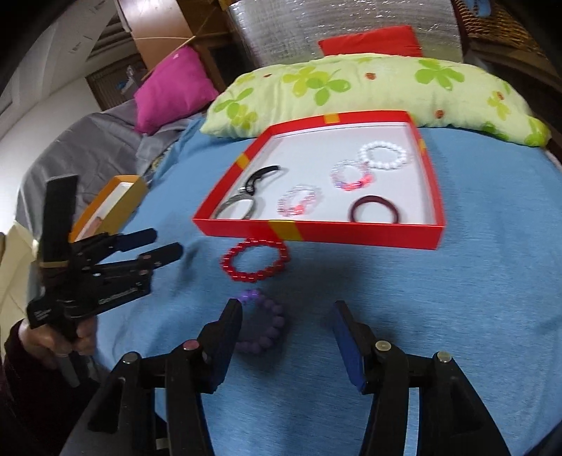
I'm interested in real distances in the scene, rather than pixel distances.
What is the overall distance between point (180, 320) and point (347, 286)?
0.166 meters

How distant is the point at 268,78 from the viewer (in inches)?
15.12

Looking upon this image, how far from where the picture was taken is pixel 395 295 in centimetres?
14.2

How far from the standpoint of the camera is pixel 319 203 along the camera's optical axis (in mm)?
225

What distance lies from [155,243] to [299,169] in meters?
0.248

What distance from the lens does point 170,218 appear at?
33.6 centimetres

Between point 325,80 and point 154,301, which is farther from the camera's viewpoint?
point 325,80

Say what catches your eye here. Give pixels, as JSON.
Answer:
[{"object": "red bead bracelet", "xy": [255, 260]}, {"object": "purple bead bracelet", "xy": [262, 324]}]

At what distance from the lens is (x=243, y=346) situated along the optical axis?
6.12 inches

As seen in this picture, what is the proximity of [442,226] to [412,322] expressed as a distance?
0.074 meters

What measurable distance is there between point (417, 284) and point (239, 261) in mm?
165

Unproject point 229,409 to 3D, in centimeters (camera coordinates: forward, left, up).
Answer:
(12.8, 4.3, -12.6)

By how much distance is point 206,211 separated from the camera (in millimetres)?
266

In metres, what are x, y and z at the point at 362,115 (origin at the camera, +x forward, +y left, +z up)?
(0.302, -0.133, 0.226)

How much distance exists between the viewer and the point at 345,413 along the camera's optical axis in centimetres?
10.5

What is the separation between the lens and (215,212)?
0.278 m

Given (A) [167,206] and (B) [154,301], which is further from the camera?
(A) [167,206]

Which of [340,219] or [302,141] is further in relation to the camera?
[302,141]
